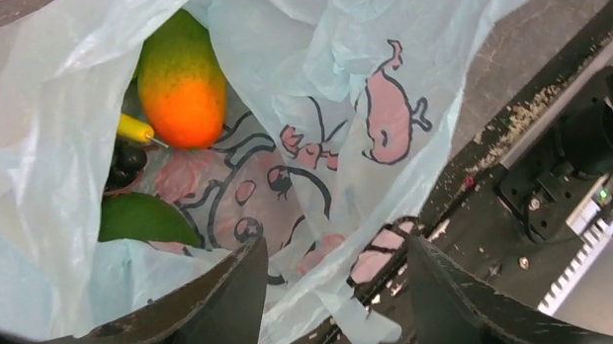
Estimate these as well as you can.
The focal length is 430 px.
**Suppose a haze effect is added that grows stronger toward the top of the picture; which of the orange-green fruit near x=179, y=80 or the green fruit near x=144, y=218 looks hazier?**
The orange-green fruit

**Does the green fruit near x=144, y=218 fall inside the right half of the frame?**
No

